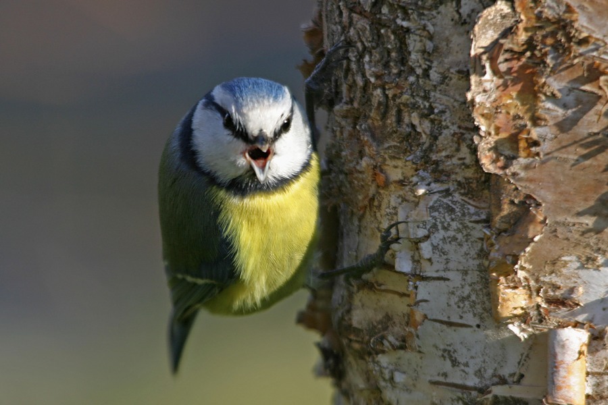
The blue tit located at (237, 203) is approximately 5.0 centimetres in width.
